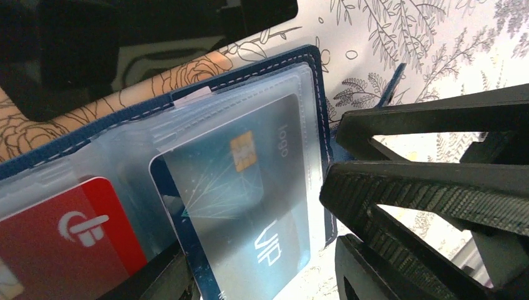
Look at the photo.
Prompt: Hauling the blue VIP credit card seen at 230,177 over to the large red VIP card seen at 70,249, which side of the blue VIP credit card seen at 230,177 is the trailing side, right or left? Return JSON.
Response: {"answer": "right"}

Prompt: For a viewer looking at a mirror reflection of this photo, which item sits on the left-hand side, the large red VIP card seen at 70,249 or the blue VIP credit card seen at 230,177? Return JSON.
Response: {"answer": "the blue VIP credit card"}

